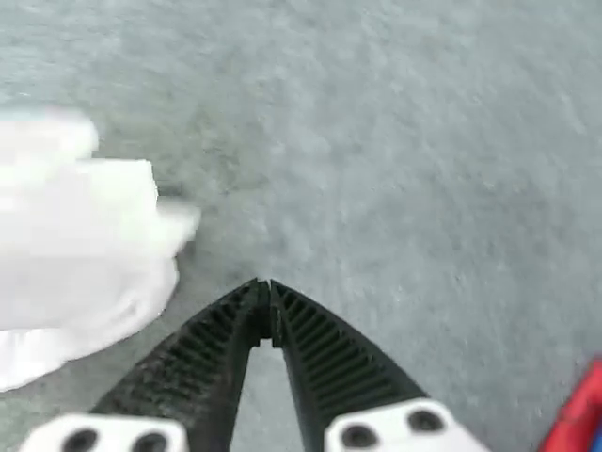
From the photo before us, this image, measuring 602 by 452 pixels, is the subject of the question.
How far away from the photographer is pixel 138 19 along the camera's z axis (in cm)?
30.3

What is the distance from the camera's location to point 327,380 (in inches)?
3.61

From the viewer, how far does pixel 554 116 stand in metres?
0.30

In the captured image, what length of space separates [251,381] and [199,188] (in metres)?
0.13

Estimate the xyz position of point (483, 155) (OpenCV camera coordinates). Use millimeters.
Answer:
(130, -45, 297)

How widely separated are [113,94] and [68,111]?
0.109ft

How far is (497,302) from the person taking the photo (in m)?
0.29

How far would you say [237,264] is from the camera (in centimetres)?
28.8

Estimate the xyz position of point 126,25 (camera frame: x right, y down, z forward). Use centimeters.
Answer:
(-11.9, -13.7, 30.3)

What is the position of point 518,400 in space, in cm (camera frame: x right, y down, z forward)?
(14.6, 11.8, 28.1)

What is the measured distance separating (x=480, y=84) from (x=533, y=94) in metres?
0.04

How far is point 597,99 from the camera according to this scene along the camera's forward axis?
0.30 m

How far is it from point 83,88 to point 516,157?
305mm

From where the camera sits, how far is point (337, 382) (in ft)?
0.30

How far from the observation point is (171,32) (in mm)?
302

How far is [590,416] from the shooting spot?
0.27m

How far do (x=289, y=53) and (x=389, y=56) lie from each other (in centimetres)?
7.1

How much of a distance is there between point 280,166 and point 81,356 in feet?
0.59
